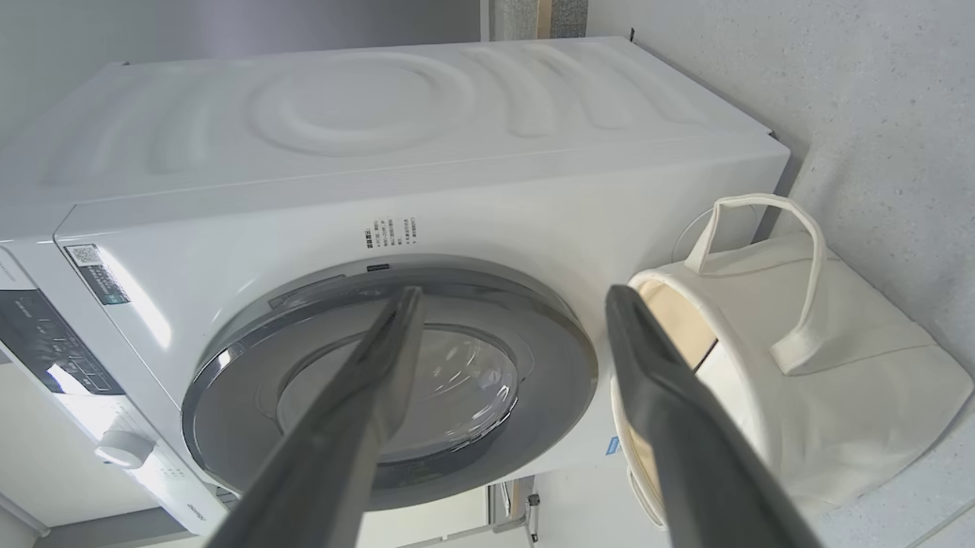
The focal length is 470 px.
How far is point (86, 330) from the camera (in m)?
0.43
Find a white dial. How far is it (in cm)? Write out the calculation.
Pixel: (123, 447)
Endpoints: (102, 437), (145, 459)
Apparent size = √((145 - 102)² + (459 - 437)²) = 48 px
Physical size ≈ 5.4 cm
Depth = focal length × physical size / apparent size = 470 × 5.4 / 48 = 52.9 cm
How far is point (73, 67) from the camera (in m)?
1.01
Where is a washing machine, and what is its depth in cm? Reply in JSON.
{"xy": [177, 247], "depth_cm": 39.0}
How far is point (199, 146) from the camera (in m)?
0.47
